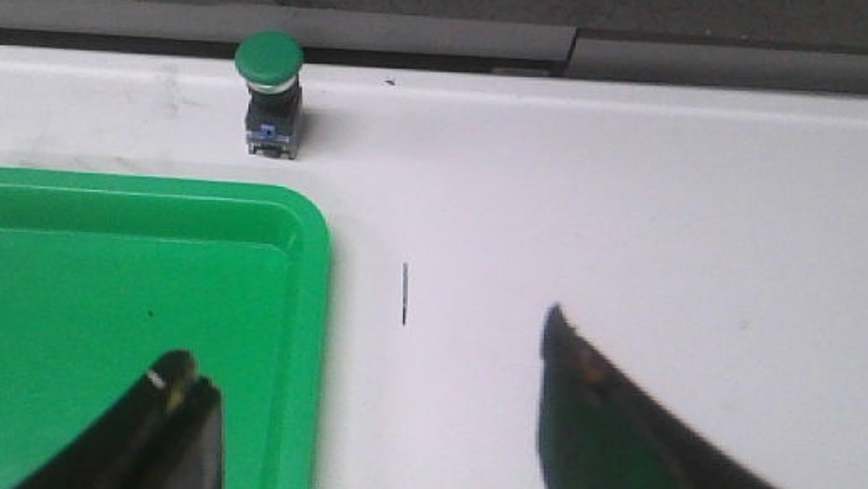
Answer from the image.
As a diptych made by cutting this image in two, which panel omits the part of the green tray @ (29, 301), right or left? right
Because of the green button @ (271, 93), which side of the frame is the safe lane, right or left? right
